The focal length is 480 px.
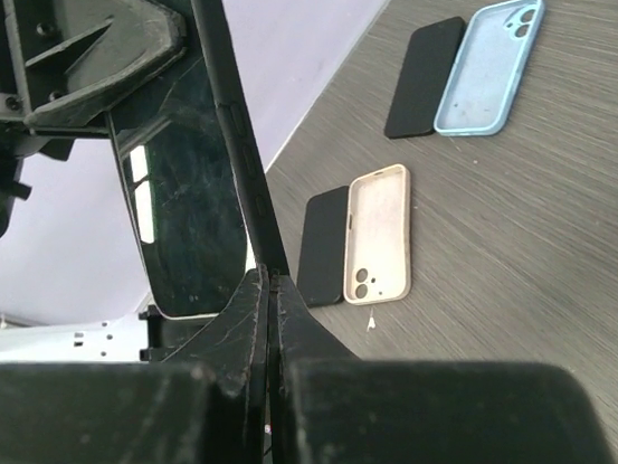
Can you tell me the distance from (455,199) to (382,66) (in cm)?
23.9

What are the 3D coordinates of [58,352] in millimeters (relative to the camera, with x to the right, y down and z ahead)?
(-240, 116, 448)

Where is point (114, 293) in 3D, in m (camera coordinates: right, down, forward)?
(-0.334, 0.105, 0.809)

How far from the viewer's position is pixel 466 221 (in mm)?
462

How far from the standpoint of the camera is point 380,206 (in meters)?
0.54

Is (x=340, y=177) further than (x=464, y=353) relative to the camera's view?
Yes

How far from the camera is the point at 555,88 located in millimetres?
448

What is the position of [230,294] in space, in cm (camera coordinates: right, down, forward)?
(-2.7, 2.1, 16.2)

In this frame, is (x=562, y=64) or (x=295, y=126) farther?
(x=295, y=126)

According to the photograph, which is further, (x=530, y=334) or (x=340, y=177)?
(x=340, y=177)

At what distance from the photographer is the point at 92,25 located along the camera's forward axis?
0.585 feet

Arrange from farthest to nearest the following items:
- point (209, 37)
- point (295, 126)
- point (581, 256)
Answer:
point (295, 126) > point (581, 256) > point (209, 37)

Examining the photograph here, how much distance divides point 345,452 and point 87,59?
0.631 ft

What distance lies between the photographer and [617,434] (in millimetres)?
327

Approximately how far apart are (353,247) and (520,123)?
20.7 cm

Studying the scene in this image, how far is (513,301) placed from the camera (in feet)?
1.33

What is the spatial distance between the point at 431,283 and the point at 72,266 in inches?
22.44

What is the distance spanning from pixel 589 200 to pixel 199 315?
1.132ft

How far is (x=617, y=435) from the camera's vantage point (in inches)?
12.87

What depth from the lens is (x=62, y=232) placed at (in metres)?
0.71

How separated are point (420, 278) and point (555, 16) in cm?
28.5

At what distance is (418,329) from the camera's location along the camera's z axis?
456 millimetres

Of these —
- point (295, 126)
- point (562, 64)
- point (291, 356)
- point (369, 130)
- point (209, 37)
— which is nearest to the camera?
point (291, 356)
